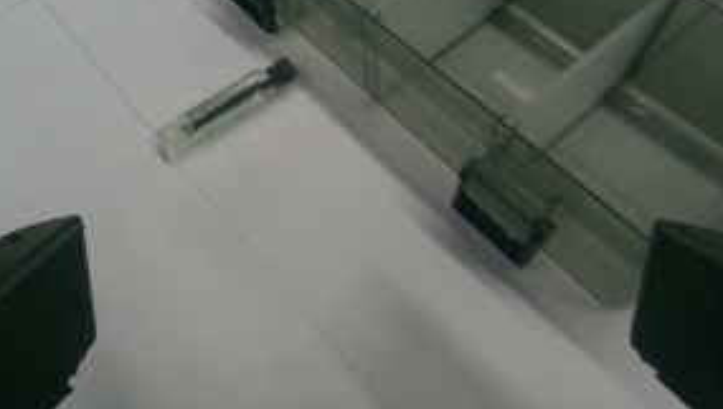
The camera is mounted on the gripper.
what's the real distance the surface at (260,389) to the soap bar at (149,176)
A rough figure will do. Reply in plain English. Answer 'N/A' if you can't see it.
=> N/A
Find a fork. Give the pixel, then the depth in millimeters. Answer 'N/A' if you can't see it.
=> N/A
